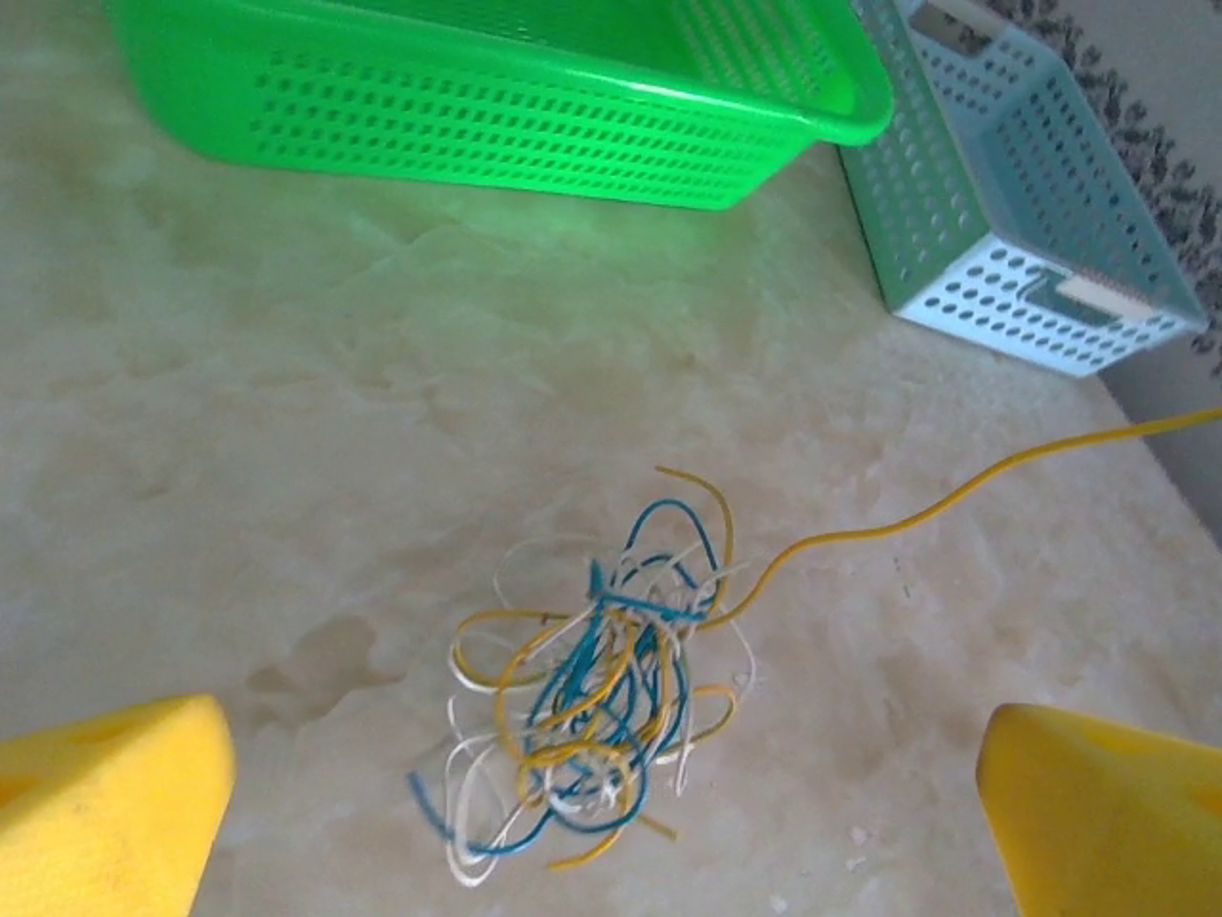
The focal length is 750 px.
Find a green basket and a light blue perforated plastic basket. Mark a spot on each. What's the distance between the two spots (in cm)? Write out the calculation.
Green basket: at (676, 104), depth ~ 29.5 cm
Light blue perforated plastic basket: at (969, 170), depth ~ 41.7 cm
Gap in the image plane ~ 17.8 cm
Depth gap = 41.7 - 29.5 = 12.2 cm
Distance = sqrt(gap in the image plane**2 + depth gap**2) = sqrt(17.8**2 + 12.2**2) = 21.6 cm
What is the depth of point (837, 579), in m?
0.346
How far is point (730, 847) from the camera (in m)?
0.263
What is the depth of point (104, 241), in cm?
26.3
